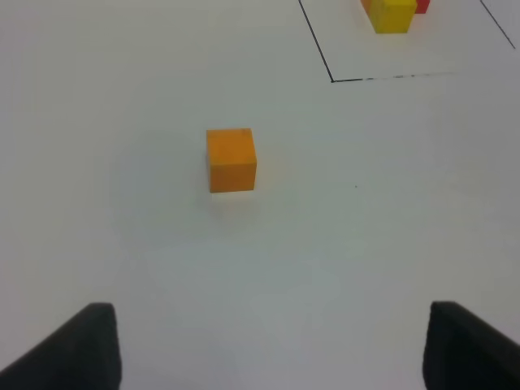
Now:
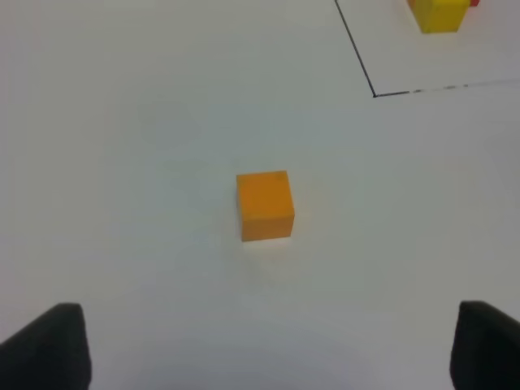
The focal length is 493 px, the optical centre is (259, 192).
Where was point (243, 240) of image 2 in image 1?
[211, 191]
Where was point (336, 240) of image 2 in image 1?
[295, 194]
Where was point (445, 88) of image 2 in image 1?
[395, 76]
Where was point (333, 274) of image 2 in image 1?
[291, 220]
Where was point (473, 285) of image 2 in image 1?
[415, 232]
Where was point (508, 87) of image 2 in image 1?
[449, 77]
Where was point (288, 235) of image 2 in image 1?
[252, 188]
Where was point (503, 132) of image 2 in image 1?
[444, 112]
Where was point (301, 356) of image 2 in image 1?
[260, 286]
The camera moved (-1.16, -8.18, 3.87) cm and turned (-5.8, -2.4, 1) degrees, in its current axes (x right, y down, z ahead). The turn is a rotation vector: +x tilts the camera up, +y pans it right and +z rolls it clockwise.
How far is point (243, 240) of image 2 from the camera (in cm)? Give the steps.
Same point in image 1: (211, 191)
Lens distortion: small
With the camera's turn undone = (211, 191) rotated by (5.8, 2.4, -1) degrees = (231, 142)
Parallax in y = 142 - 240 = -98 px
Pixels from centre = 142 - 192 = -50 px
Depth = (focal length × move down - pixels from centre × move ahead) / parallax = (493 × (-8.18) - (-50) × 3.87) / (-98) = (-4032.74 - (-193.5)) / (-98) = -3839.24 / (-98) = 39.2 cm
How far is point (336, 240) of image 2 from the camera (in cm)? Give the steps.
Same point in image 1: (295, 194)
Lens distortion: small
With the camera's turn undone = (295, 194) rotated by (5.8, 2.4, -1) degrees = (316, 143)
Parallax in y = 143 - 240 = -97 px
Pixels from centre = 143 - 192 = -49 px
Depth = (focal length × move down - pixels from centre × move ahead) / parallax = (493 × (-8.18) - (-49) × 3.87) / (-97) = (-4032.74 - (-189.63)) / (-97) = -3843.11 / (-97) = 39.6 cm
